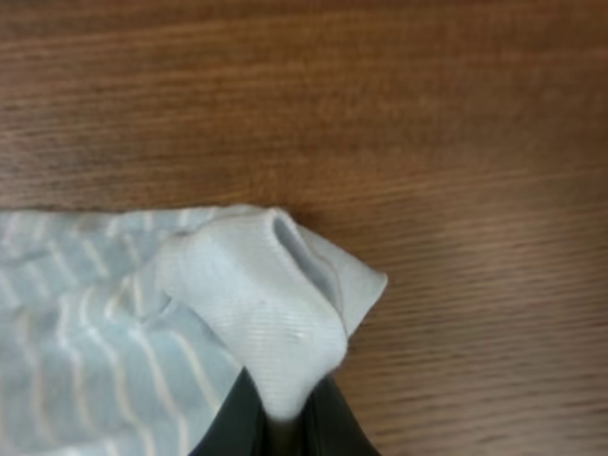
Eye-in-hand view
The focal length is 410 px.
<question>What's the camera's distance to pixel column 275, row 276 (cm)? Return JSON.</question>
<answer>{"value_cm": 9.2}</answer>
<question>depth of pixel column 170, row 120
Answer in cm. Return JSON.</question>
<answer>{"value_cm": 11.8}</answer>
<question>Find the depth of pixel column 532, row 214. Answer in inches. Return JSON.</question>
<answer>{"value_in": 4.9}</answer>
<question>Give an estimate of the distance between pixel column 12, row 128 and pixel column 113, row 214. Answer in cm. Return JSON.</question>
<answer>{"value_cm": 4.0}</answer>
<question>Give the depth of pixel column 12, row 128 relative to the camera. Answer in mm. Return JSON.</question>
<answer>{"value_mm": 115}</answer>
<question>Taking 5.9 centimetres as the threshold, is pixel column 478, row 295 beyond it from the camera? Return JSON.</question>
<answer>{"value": true}</answer>
